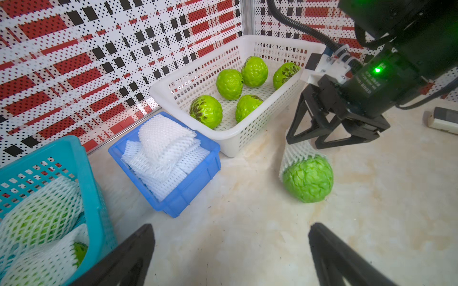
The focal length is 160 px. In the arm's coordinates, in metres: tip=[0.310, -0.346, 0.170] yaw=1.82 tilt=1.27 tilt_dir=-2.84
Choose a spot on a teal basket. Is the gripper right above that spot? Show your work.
Teal basket: pixel (59, 159)
Spot straight below the gripper: (253, 277)
Error right in the picture ≈ -0.320 m
Error up in the picture ≈ 0.150 m
Picture right, in the arm's axes = (cos(yaw), sin(yaw)) = (cos(1.82), sin(1.82)) = (-0.247, 0.969)
Picture up, in the arm's axes = (-sin(yaw), cos(yaw)) = (-0.969, -0.247)
Move = error right × picture right + error up × picture up = -0.320 × (-0.247, 0.969) + 0.150 × (-0.969, -0.247) = (-0.066, -0.347) m
Goal = tip + move = (0.310, -0.346) + (-0.066, -0.347) = (0.244, -0.693) m
Distance to move = √((-0.066)² + (-0.347)²) = 0.353 m
Lined up (within 0.02 m)? 0.353 ≥ 0.02, so no
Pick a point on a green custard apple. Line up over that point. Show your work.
Green custard apple: pixel (255, 70)
Spot straight below the gripper: (253, 277)
Error right in the picture ≈ 0.051 m
Error up in the picture ≈ 0.398 m
Picture right, in the arm's axes = (cos(yaw), sin(yaw)) = (cos(1.82), sin(1.82)) = (-0.247, 0.969)
Picture up, in the arm's axes = (-sin(yaw), cos(yaw)) = (-0.969, -0.247)
Move = error right × picture right + error up × picture up = 0.051 × (-0.247, 0.969) + 0.398 × (-0.969, -0.247) = (-0.398, -0.049) m
Goal = tip + move = (0.310, -0.346) + (-0.398, -0.049) = (-0.088, -0.395) m
Distance to move = √((-0.398)² + (-0.049)²) = 0.401 m
Lined up to begin with (within 0.02 m)? 0.401 ≥ 0.02, so no
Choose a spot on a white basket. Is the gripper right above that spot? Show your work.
White basket: pixel (189, 82)
Spot straight below the gripper: (253, 277)
Error right in the picture ≈ -0.121 m
Error up in the picture ≈ 0.365 m
Picture right, in the arm's axes = (cos(yaw), sin(yaw)) = (cos(1.82), sin(1.82)) = (-0.247, 0.969)
Picture up, in the arm's axes = (-sin(yaw), cos(yaw)) = (-0.969, -0.247)
Move = error right × picture right + error up × picture up = -0.121 × (-0.247, 0.969) + 0.365 × (-0.969, -0.247) = (-0.324, -0.207) m
Goal = tip + move = (0.310, -0.346) + (-0.324, -0.207) = (-0.014, -0.553) m
Distance to move = √((-0.324)² + (-0.207)²) = 0.384 m
Lined up (within 0.02 m)? 0.384 ≥ 0.02, so no
